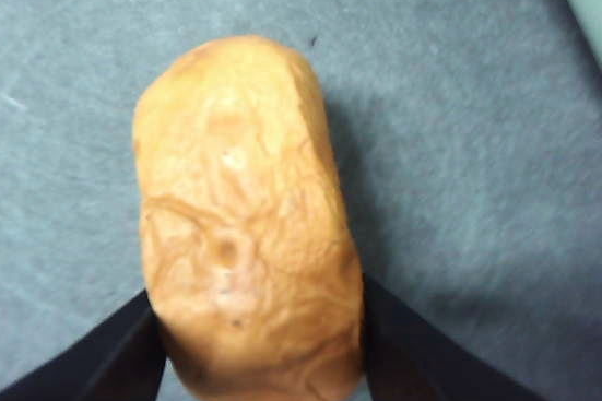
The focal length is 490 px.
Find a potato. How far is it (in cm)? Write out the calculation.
Pixel: (243, 232)
Endpoints: (141, 254), (344, 208)
Apparent size = sqrt((344 - 141)**2 + (254 - 208)**2) = 208 px
True size ~ 4.2 cm
Distance = focal length * true size / apparent size = 490 * 4.2 / 208 = 9.9 cm
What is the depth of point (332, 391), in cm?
9.8
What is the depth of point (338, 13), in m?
0.166
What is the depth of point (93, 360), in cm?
8.3
